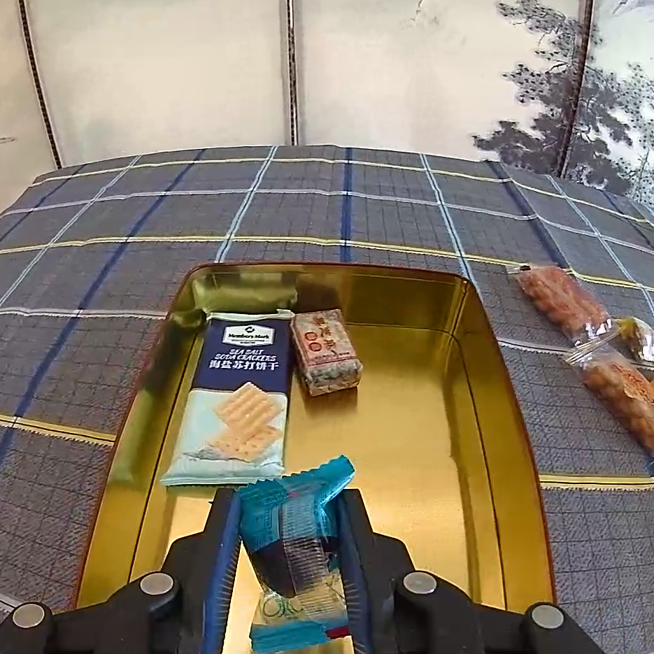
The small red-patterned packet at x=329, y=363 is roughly 3.2cm across.
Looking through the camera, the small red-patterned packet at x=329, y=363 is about 23.5cm away.
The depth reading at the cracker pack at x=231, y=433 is 21.5cm.
